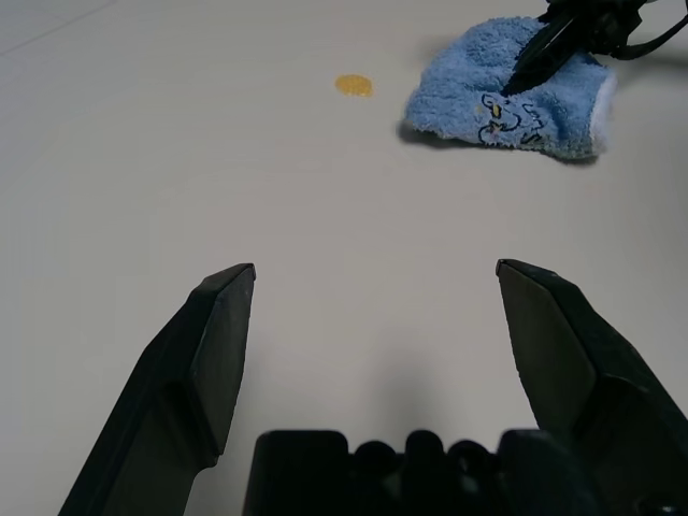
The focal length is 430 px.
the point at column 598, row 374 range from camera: 7.9 centimetres
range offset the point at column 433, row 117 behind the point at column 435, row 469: 24.5 centimetres
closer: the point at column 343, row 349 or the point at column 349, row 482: The point at column 349, row 482
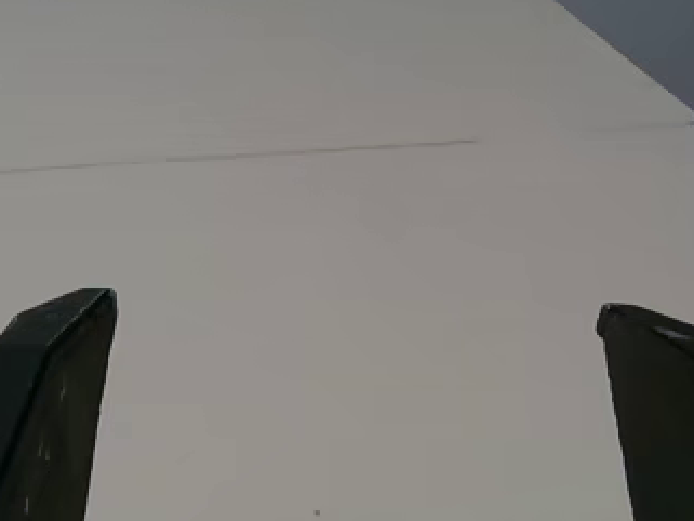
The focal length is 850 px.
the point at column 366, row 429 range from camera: 24.6 centimetres
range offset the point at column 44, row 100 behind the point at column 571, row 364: 18.9 centimetres
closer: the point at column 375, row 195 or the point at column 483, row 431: The point at column 483, row 431
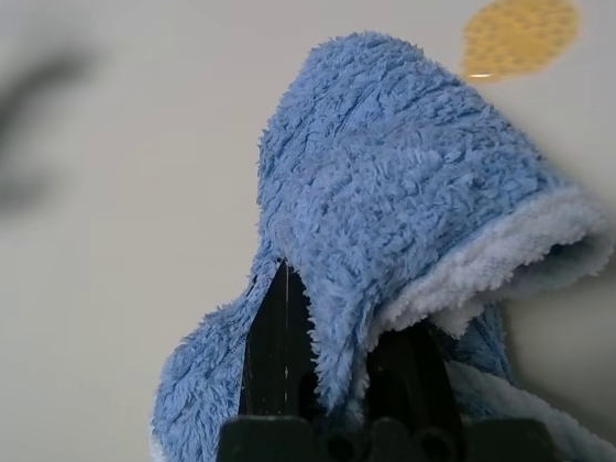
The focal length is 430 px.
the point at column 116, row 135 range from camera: 23.1 centimetres
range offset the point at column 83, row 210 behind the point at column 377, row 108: 11.6 centimetres
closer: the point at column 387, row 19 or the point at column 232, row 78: The point at column 387, row 19
